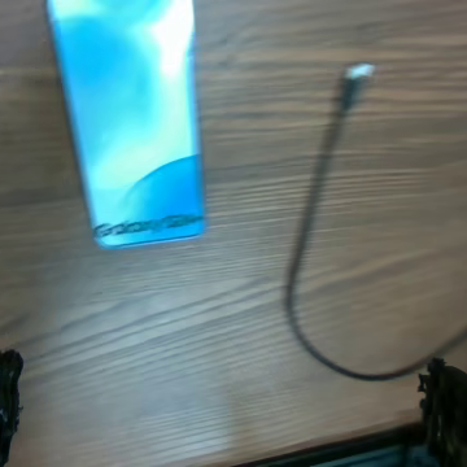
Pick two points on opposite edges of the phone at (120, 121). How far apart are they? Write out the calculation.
True size ~ 7.5 cm
Endpoints: (71, 124), (196, 117)
Apparent size = sqrt((196 - 71)**2 + (124 - 117)**2) = 125 px
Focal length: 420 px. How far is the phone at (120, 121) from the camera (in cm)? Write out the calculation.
Distance from the camera = focal length * true size / apparent size = 420 * 7.5 / 125 = 25.2 cm
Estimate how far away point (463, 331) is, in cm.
39.9
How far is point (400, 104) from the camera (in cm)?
29.4
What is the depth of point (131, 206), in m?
0.276
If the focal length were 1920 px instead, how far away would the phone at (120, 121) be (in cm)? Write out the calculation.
Distance from the camera = focal length * true size / apparent size = 1920 * 7.5 / 125 = 115.2 cm
